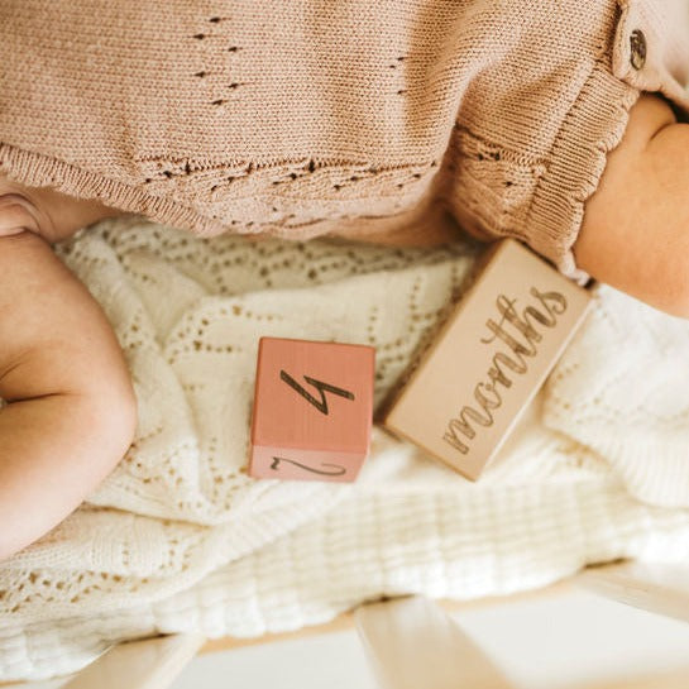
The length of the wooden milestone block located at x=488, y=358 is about 8 centimeters.
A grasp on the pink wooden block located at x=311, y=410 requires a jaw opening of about 4 centimeters.
